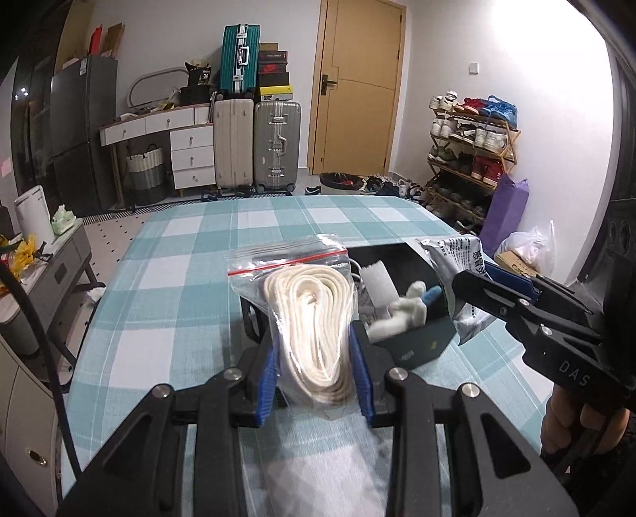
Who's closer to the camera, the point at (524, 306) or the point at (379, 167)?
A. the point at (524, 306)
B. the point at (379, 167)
A. the point at (524, 306)
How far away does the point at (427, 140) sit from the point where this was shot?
6 ft
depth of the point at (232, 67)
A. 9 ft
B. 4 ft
B. 4 ft
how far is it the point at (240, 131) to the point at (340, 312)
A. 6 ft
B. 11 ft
A. 6 ft
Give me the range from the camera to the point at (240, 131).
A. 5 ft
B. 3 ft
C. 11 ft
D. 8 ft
A. 5 ft
